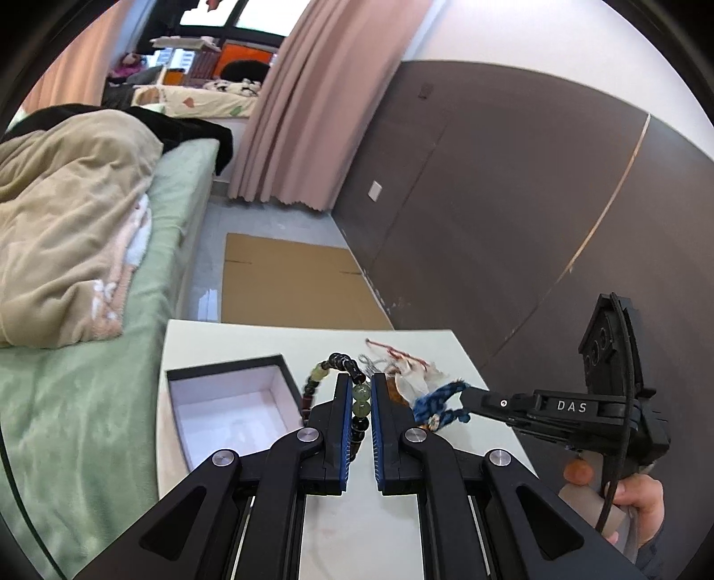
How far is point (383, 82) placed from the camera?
46.17 inches

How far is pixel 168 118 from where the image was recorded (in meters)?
0.678

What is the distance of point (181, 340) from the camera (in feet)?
0.826

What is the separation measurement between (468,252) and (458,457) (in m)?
0.876

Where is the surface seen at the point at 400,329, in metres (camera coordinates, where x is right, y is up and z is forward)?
(0.173, -0.080, 1.130)

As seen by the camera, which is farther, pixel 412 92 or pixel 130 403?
pixel 412 92

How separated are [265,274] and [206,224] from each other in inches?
18.96

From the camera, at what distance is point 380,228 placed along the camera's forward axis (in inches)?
50.85

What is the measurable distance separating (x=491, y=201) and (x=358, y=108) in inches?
39.35

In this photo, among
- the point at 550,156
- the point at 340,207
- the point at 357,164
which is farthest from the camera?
the point at 340,207

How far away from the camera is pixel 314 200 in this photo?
161.5cm

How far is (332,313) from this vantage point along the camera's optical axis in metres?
1.074

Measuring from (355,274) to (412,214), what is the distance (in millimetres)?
423

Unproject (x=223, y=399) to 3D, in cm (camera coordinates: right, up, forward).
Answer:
(-12.8, -8.5, 22.7)

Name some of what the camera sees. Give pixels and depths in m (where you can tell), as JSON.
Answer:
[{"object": "dark wall panel", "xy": [513, 201], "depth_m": 0.689}, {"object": "white table", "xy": [402, 527], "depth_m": 0.198}, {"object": "bed", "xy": [76, 366]}, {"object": "open black box", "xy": [232, 411], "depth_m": 0.224}]

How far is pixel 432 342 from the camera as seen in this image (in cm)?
42.7

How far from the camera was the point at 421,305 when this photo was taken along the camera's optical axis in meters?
1.029

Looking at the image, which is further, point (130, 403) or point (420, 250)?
point (420, 250)
